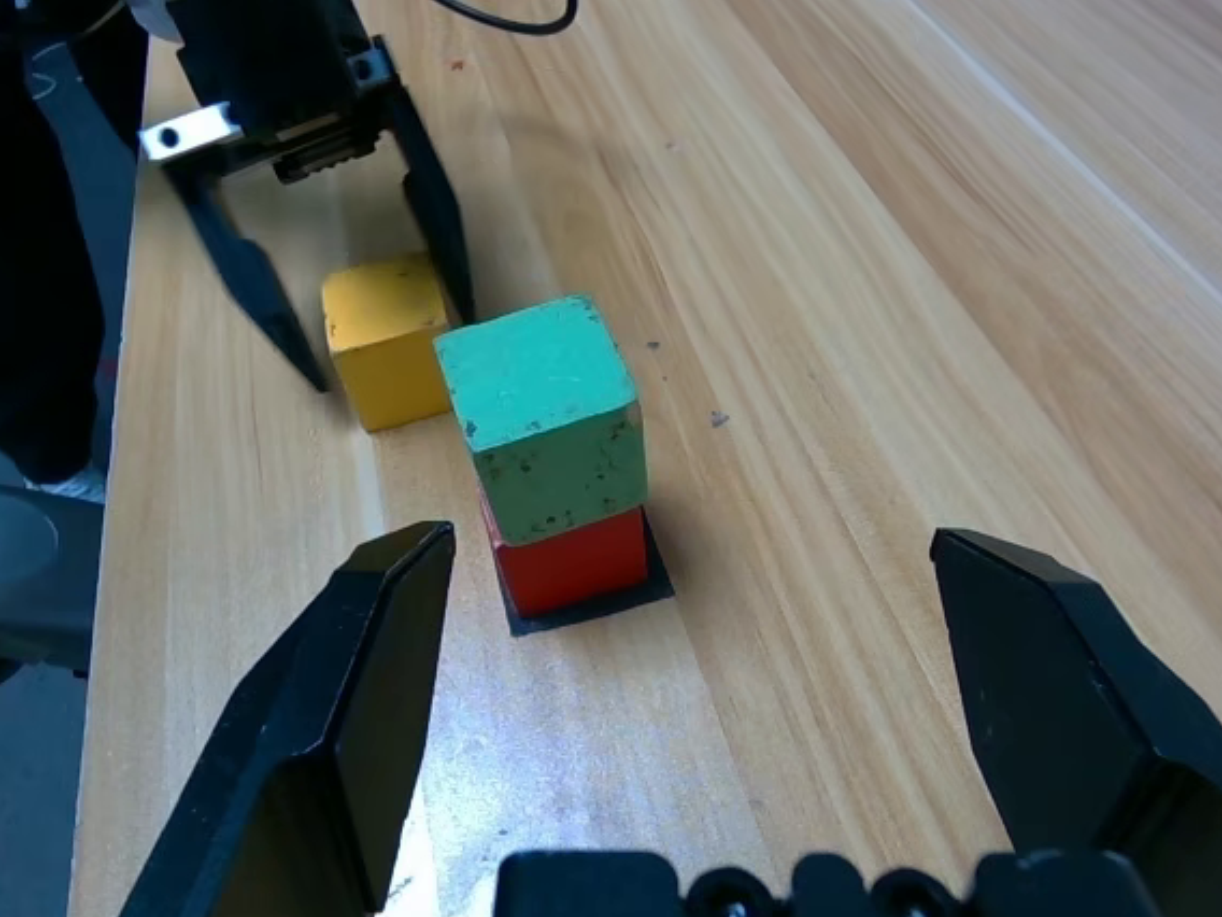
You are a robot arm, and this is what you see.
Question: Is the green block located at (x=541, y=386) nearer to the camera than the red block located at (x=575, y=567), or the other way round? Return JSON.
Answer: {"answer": "green block"}

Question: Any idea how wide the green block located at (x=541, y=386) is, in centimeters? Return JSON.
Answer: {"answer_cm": 4.0}

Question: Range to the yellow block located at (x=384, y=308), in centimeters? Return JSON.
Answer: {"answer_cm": 27.5}

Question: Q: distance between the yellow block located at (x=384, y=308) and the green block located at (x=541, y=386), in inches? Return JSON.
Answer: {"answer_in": 4.1}

